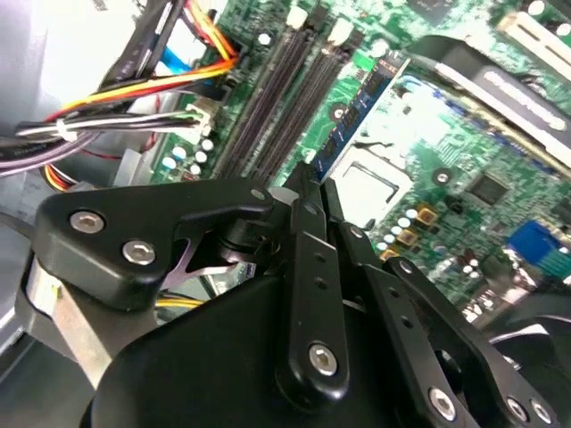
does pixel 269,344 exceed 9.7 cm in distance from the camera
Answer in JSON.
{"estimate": false}
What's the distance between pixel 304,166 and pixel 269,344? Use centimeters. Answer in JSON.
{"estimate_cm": 10.5}
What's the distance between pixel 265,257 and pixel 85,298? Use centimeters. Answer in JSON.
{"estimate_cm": 5.7}
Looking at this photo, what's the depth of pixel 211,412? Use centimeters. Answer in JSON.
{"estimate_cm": 5.5}
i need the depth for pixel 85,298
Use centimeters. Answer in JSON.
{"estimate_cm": 7.1}
